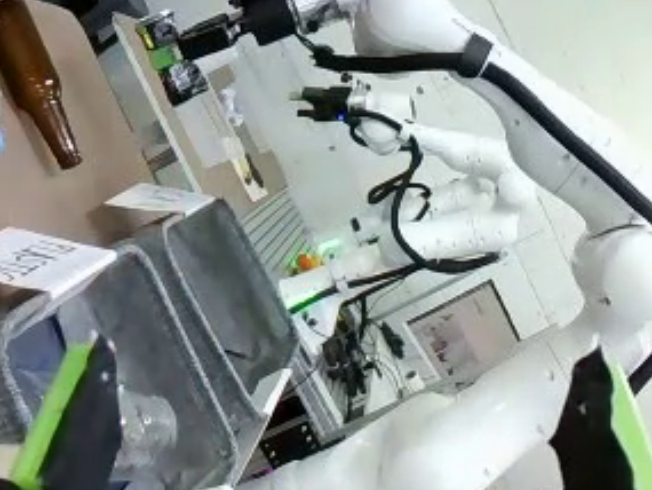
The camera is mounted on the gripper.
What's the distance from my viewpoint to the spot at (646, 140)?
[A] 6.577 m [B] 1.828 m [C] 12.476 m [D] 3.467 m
[D]

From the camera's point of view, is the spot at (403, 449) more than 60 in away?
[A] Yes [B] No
[B]

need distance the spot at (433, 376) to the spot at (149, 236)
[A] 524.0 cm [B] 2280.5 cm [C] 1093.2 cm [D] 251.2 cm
[D]

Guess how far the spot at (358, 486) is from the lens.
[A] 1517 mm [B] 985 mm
[B]

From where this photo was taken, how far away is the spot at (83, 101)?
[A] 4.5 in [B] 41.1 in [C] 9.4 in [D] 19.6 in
[B]

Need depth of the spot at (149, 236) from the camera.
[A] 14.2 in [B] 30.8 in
[B]

